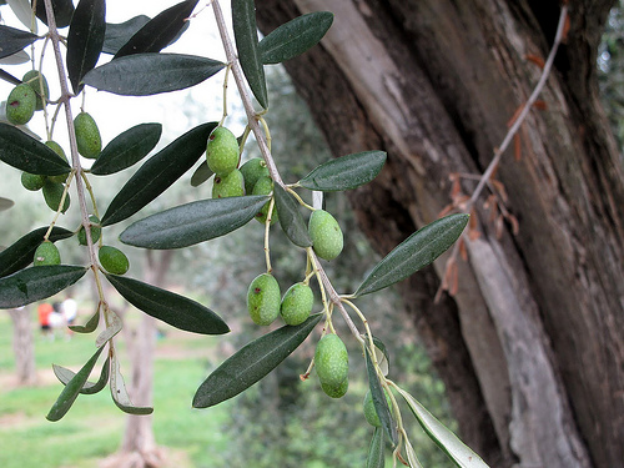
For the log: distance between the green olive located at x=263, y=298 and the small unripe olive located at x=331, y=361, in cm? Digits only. 3.2
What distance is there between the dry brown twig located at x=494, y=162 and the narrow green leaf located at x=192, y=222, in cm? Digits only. 43.0
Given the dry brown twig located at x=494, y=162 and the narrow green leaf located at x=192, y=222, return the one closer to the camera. narrow green leaf
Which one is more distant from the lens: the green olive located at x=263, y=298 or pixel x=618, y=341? pixel x=618, y=341
